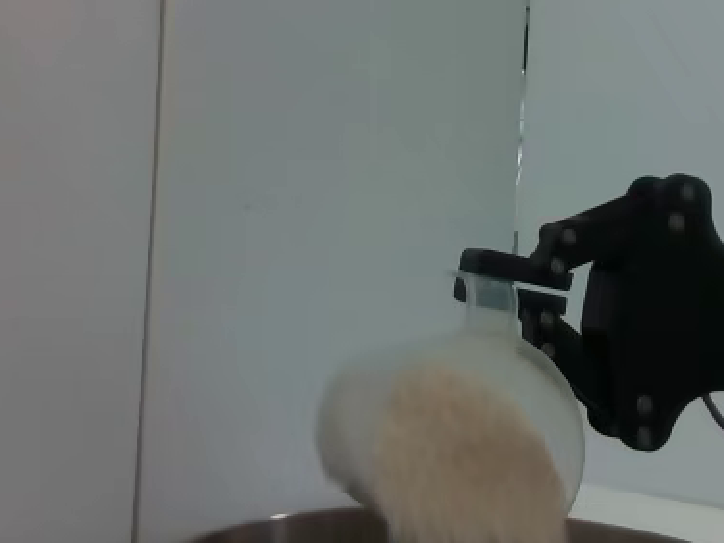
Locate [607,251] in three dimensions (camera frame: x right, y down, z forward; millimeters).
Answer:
(80, -7, 380)

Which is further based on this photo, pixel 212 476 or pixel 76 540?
pixel 212 476

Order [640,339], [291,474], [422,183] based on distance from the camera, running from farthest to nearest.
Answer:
[422,183] → [291,474] → [640,339]

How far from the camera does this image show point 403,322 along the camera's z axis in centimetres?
83.8

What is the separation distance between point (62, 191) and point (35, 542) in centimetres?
17.9

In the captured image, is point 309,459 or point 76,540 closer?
point 76,540

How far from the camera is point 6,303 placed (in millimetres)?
583

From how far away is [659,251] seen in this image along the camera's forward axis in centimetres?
37.3

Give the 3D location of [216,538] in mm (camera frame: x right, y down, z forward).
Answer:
(-48, 89, 396)

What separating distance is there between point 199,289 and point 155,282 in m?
0.03

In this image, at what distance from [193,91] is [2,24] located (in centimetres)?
12.6

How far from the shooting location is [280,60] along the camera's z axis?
718mm

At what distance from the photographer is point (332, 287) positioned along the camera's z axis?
774 millimetres

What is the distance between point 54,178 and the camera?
59.8 cm

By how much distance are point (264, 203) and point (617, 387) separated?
373 millimetres

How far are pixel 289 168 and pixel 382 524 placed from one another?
13.24 inches

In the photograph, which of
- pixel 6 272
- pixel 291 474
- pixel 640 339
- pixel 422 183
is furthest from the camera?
pixel 422 183

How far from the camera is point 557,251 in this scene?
1.263ft

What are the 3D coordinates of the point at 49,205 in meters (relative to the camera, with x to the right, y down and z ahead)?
(-0.158, -0.034, 0.597)

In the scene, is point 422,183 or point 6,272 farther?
point 422,183

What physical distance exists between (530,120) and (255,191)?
0.31 m

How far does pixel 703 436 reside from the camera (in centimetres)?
86.2

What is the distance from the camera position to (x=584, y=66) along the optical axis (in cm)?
91.1
